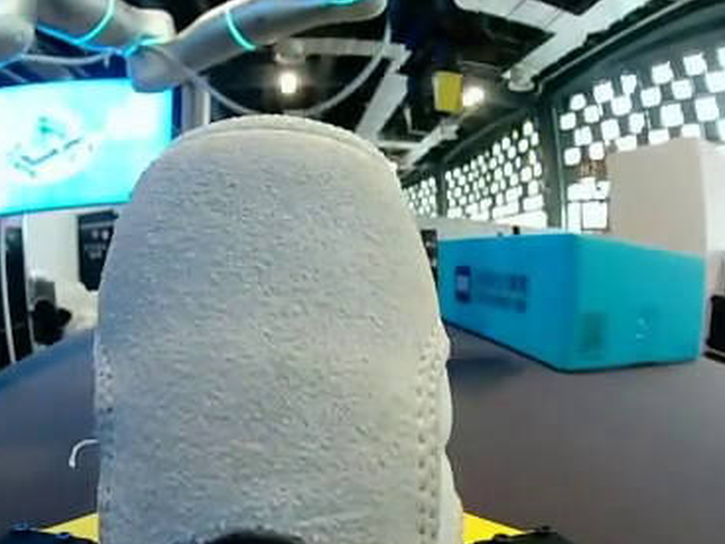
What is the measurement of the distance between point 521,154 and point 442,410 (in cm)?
752.0

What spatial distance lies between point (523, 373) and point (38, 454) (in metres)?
0.418

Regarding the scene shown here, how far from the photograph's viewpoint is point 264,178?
0.066 metres

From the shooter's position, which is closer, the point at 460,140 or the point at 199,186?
the point at 199,186

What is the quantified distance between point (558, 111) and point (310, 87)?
4127mm

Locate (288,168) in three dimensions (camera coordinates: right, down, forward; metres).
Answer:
(-0.012, -0.018, 0.067)

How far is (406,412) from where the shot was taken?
60mm

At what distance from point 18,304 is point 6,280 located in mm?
233

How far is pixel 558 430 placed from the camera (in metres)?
0.247

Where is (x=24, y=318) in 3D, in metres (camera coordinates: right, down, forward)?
(-2.276, 0.206, 2.133)

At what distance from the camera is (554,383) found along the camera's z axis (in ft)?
1.155

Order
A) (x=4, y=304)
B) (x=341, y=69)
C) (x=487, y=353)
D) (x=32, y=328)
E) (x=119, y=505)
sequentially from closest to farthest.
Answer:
(x=119, y=505), (x=487, y=353), (x=4, y=304), (x=32, y=328), (x=341, y=69)

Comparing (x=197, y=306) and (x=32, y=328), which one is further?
(x=32, y=328)

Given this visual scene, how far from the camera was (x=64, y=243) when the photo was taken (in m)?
3.377

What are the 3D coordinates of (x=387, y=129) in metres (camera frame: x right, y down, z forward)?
(0.551, -2.776, 7.733)

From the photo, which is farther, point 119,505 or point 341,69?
point 341,69

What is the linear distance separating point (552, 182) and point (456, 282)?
660.6 cm

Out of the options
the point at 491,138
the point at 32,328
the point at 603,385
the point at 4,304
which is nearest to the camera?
the point at 603,385

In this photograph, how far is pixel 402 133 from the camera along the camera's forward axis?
762.1 centimetres

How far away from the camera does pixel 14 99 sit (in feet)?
4.301

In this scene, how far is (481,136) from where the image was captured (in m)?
7.329

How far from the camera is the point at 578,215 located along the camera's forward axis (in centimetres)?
588.6

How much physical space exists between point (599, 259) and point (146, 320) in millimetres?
440
